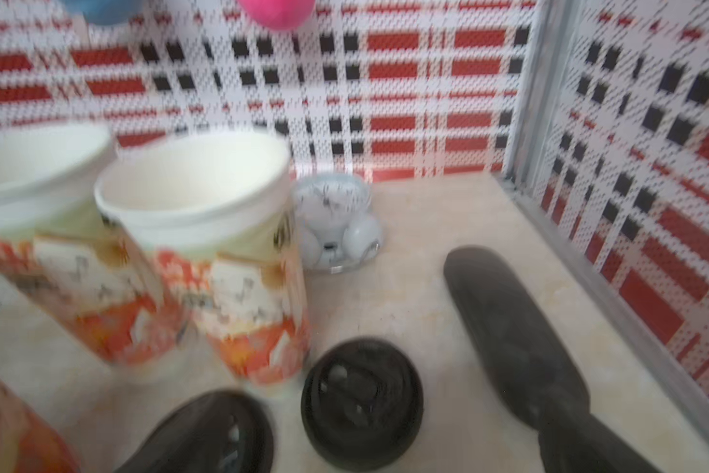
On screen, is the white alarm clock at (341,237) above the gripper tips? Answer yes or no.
Yes.
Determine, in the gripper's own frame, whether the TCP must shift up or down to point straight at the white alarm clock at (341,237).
Shift down.
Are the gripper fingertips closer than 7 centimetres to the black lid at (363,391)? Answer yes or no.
no
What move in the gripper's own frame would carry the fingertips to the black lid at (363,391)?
It's 0.5 inches left, 4.4 inches down and 3.9 inches forward in the gripper's frame.
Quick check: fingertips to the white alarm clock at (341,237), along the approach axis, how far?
That'd be 9.3 inches.
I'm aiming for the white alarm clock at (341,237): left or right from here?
I'm going with left.
